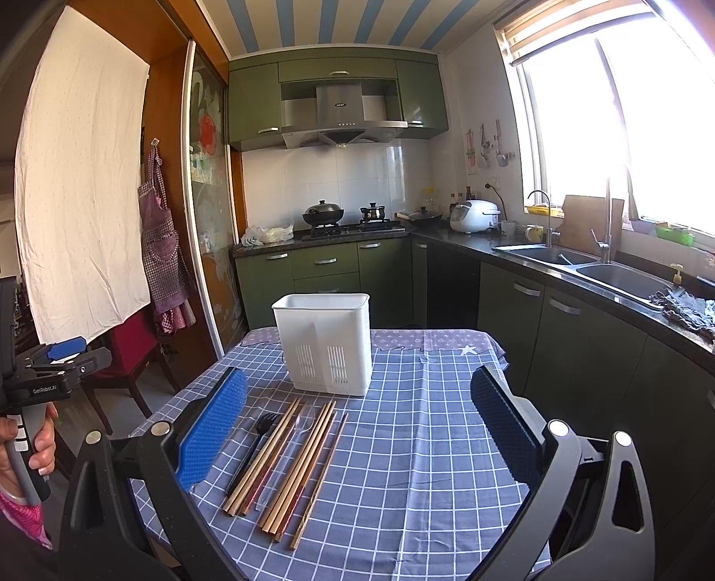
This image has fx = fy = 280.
Input: Is the surface at column 440, row 458 more in the foreground than the surface at column 569, row 314?
Output: yes
Input: Is the surface at column 519, row 215 more in the foreground than the surface at column 374, row 78?
Output: yes
Input: How far off is the surface at column 174, row 344 from whoever took this picture?
Output: 4.6 ft
Input: Looking at this photo, what's the depth of the surface at column 477, row 89?
Output: 4.7 ft
Input: What's the depth to the surface at column 173, row 332?
Output: 4.4 ft
Input: The surface at column 374, row 78 and the surface at column 173, row 332: distance?
Output: 7.5 ft
Input: Work out how far the surface at column 440, row 458 is from the surface at column 477, row 89.
Output: 7.2 ft
